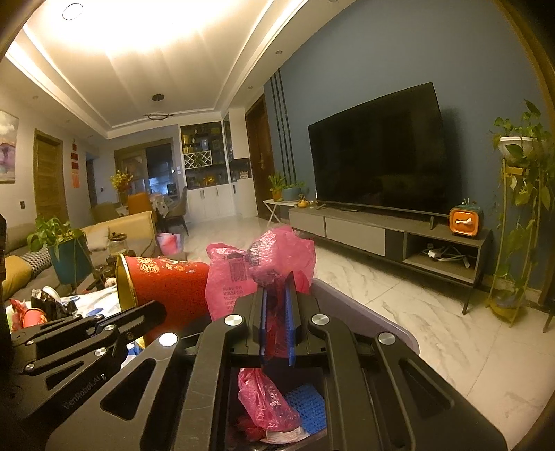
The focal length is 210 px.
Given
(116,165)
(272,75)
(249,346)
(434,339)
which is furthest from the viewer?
(116,165)

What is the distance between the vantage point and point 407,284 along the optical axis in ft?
3.88

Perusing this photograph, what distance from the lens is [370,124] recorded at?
139.7 cm

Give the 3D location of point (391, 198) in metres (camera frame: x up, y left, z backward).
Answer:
(0.213, -0.840, -1.415)

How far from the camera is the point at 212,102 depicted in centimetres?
397.5

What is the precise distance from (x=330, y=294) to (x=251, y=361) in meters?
0.22

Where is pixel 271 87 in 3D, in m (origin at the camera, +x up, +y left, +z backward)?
(2.272, 0.104, -2.964)

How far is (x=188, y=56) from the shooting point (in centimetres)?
207.6

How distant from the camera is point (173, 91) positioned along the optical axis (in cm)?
297.3

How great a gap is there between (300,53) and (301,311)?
9.866 ft

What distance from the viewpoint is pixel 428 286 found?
108.3 cm

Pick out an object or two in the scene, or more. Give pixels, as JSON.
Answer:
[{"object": "bin", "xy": [267, 399]}]

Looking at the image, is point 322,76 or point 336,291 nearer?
point 336,291

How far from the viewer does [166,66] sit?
6.983 feet

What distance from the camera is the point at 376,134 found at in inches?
53.97

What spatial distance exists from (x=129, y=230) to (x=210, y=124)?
3.81 m

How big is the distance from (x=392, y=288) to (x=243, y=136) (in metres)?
4.26

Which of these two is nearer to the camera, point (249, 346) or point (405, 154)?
point (249, 346)
